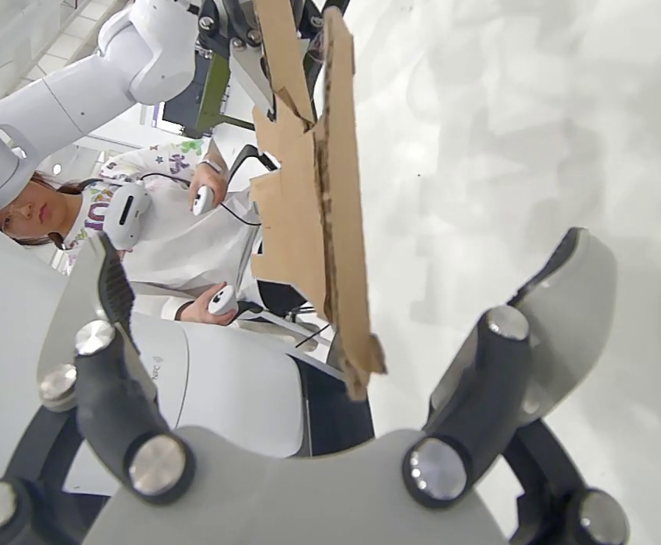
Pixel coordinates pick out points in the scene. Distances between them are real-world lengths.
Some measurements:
> What's the straight distance from point (x=16, y=348) over to point (x=611, y=215)? Answer in a sentence.
The distance from point (x=16, y=348) to point (x=611, y=215) is 18.8 in.
> Where along the depth axis is point (x=16, y=348), counting from the camera? Answer in a sentence.
By my estimate, point (x=16, y=348) is 13.3 in from the camera.
> camera to point (x=611, y=215) distance pls
Answer in a sentence.
In this image, the depth of point (x=611, y=215) is roughly 7.5 in.
> What is the depth value of point (x=7, y=75)? Answer in a sentence.
The photo places point (x=7, y=75) at a depth of 170.4 in.
> Which is the closer of the two, point (x=218, y=40) or point (x=648, y=359)? Answer in a sentence.
From the camera's viewpoint, the closer of point (x=218, y=40) and point (x=648, y=359) is point (x=648, y=359).
